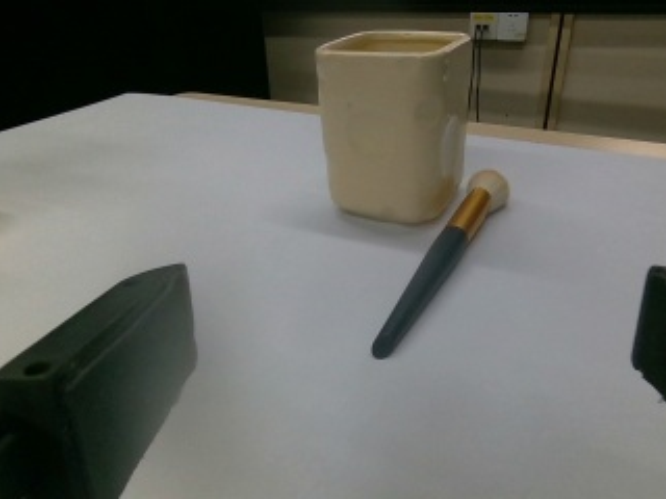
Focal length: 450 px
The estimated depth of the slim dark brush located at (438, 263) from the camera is 24.2 cm.
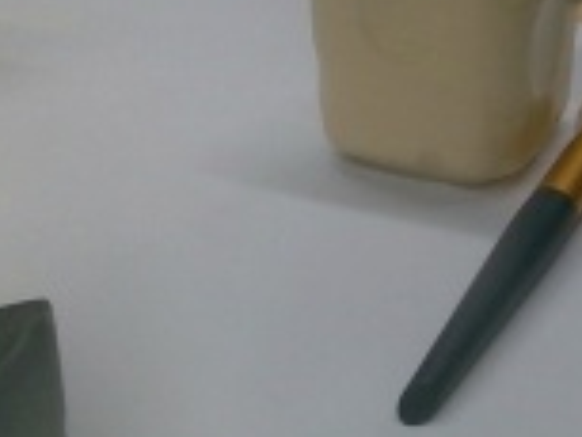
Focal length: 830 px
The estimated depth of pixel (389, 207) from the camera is 29.0 cm.
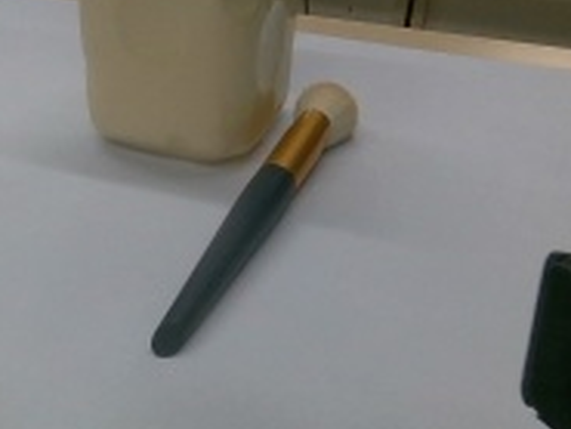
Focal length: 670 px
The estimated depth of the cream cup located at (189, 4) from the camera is 25.6 cm.
